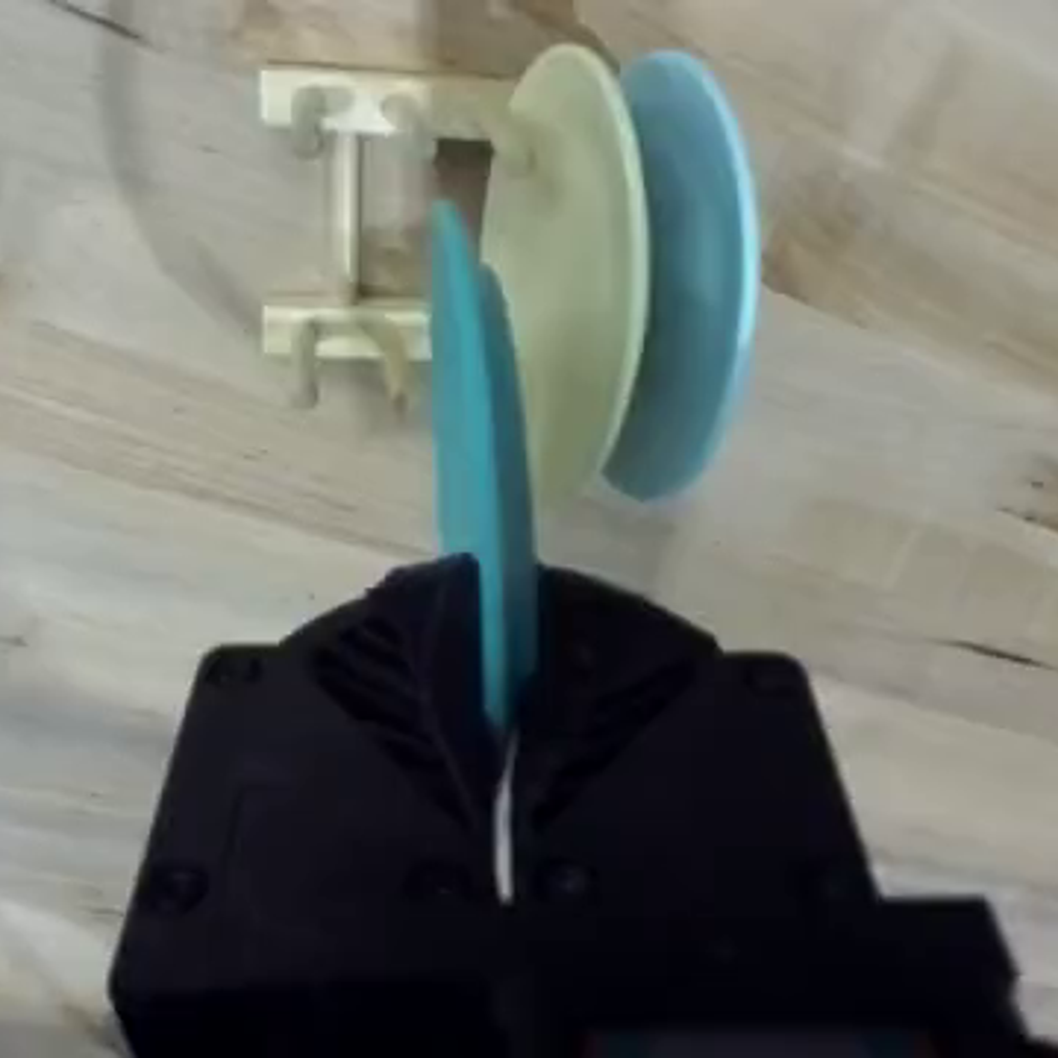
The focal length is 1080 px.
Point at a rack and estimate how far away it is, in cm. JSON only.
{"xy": [339, 227], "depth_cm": 32.4}
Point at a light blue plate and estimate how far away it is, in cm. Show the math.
Location: (695, 265)
Endpoints: (676, 491), (696, 59)
Size in pixels = sqrt((696 - 676)**2 + (491 - 59)**2) = 432 px
Real size ~ 10.1 cm
Distance from the camera = focal length * real size / size in pixels = 1080 * 10.1 / 432 = 25.2 cm
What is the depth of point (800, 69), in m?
0.327
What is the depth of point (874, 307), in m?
0.367
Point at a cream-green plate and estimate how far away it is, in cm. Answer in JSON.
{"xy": [574, 251], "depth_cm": 25.7}
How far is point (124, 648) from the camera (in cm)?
39.0
